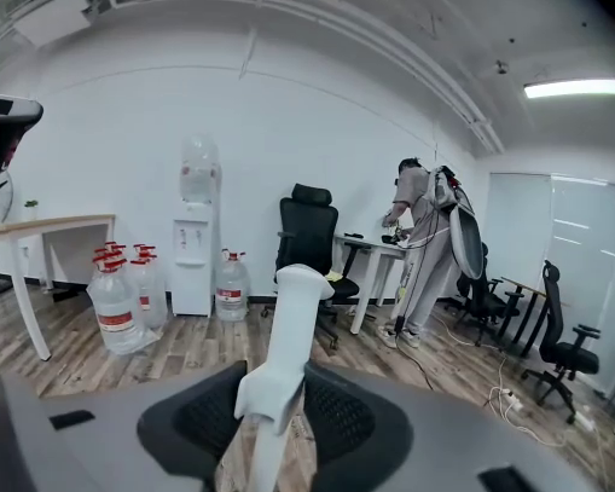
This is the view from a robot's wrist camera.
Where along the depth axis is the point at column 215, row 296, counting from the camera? 1.2 metres
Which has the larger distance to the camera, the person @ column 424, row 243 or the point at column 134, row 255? the person @ column 424, row 243
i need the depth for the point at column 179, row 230 1.0 metres
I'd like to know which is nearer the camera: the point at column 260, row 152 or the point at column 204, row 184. the point at column 204, row 184
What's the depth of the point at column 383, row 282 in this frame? 2.1 metres
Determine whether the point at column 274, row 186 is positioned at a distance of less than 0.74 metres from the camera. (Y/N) N
